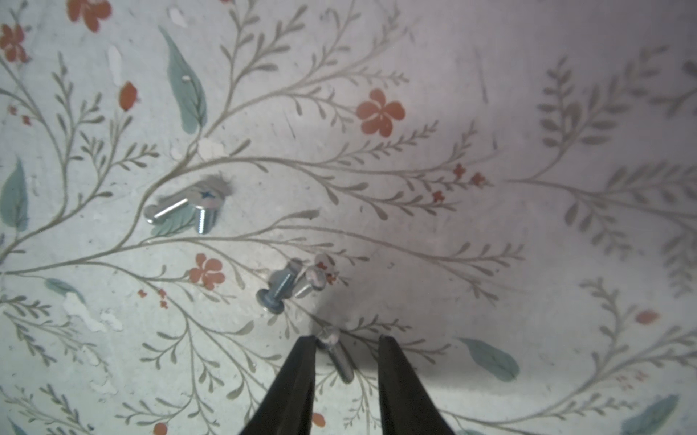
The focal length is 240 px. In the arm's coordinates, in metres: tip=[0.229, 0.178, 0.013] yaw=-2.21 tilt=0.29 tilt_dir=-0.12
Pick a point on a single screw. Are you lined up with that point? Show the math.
Single screw: at (338, 356)
Spot straight below the gripper: (349, 341)
Offset right in the image ≈ -0.005 m
Offset up in the image ≈ -0.007 m
Image right, in the arm's axes = (cos(yaw), sin(yaw)) = (cos(-2.21), sin(-2.21)) = (-0.597, -0.803)
Image up, in the arm's axes = (-sin(yaw), cos(yaw)) = (0.803, -0.597)
Move = offset right × image right + offset up × image up = -0.005 × (-0.597, -0.803) + (-0.007) × (0.803, -0.597) = (-0.003, 0.008) m
New position = tip + move = (0.229, 0.178) + (-0.003, 0.008) = (0.226, 0.186) m
Length of the move = √((-0.003)² + 0.008²) = 0.009 m
Lined up (within 0.02 m)? 0.009 < 0.02, so yes
